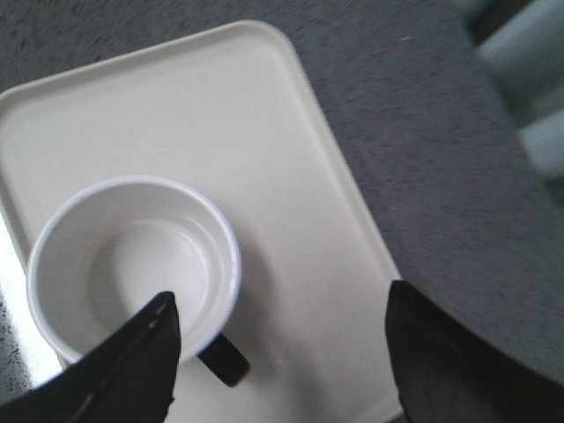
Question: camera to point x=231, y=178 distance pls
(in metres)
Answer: 0.315 metres.

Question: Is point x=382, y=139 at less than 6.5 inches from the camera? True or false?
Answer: False.

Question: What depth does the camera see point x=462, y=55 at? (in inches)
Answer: 15.3 inches.

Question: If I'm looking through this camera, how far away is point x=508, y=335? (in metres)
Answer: 0.338 metres.

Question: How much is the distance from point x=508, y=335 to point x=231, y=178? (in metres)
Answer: 0.245 metres.

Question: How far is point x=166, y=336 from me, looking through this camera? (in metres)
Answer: 0.102 metres.

